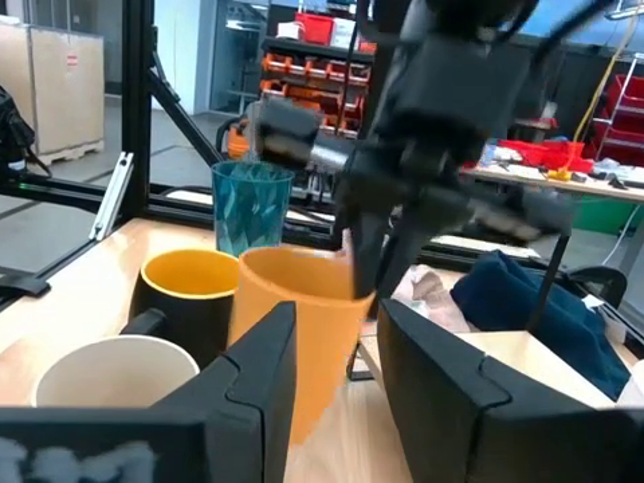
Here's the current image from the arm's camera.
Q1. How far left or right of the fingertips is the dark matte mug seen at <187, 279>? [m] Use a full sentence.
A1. Lining my fingers up with the dark matte mug seen at <187, 279> takes a sideways move of 0.104 m left.

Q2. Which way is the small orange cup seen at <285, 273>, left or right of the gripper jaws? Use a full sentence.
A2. To center on the small orange cup seen at <285, 273>, the arm must translate left.

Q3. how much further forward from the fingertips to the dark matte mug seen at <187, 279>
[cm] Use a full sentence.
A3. For the fingertips to be even with the dark matte mug seen at <187, 279>, the arm must advance 24.4 cm.

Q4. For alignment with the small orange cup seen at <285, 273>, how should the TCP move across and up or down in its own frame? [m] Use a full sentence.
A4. Aligning the claw with the small orange cup seen at <285, 273> in the gripper's frame takes 0.017 m left and 0.051 m down.

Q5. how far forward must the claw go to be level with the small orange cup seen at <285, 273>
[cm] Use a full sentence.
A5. The approach-axis offset between the TCP and the small orange cup seen at <285, 273> is 14.0 cm.

